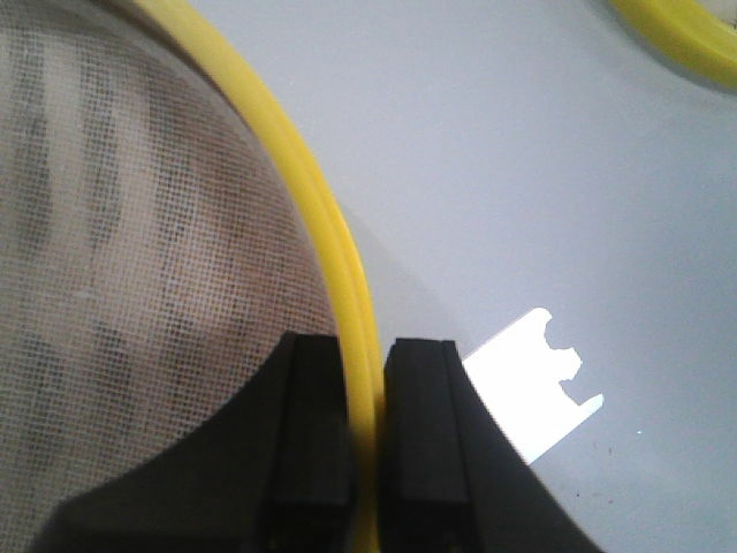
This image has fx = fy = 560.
Question: What is the distance between the camera and pixel (25, 497), in centimeters? Return JSON.
Answer: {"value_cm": 14.8}

Question: Give the depth of pixel (55, 212) relative to the camera. [centimeters] Return JSON.
Answer: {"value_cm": 14.6}

Question: How much more distant from the viewpoint is pixel (617, 135) than pixel (364, 402), in centimeters? Return JSON.
Answer: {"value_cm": 16.9}

Question: Is it more than 5 cm from the camera to pixel (447, 486)? Return JSON.
Answer: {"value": true}

Question: What distance is pixel (106, 236) from the camera at, in centimeters? Return JSON.
Answer: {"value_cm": 14.7}

